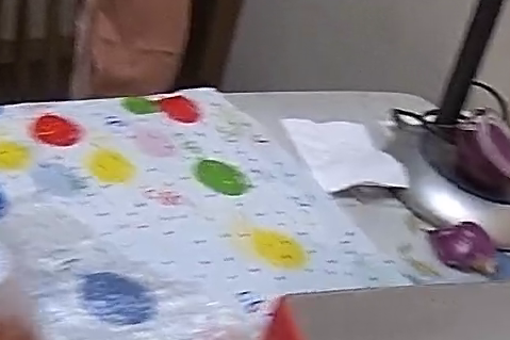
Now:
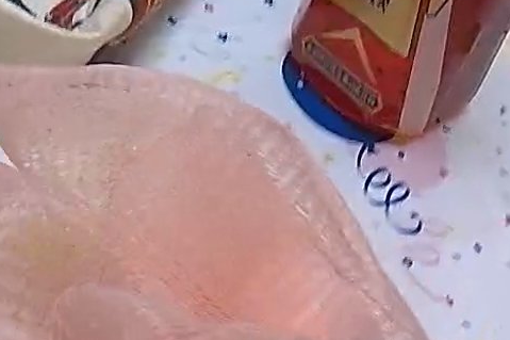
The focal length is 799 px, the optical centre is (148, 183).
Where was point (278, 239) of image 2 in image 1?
out of view
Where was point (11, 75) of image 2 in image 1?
out of view
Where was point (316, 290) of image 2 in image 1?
out of view
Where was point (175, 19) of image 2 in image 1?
out of view
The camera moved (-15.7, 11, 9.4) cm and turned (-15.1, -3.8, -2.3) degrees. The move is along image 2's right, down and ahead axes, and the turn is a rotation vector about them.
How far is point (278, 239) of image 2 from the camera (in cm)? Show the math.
In image 1: out of view, so can't triangulate
Depth by eye ~ 14.0 cm
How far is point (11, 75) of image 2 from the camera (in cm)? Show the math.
In image 1: out of view, so can't triangulate
Depth by eye ~ 15.8 cm
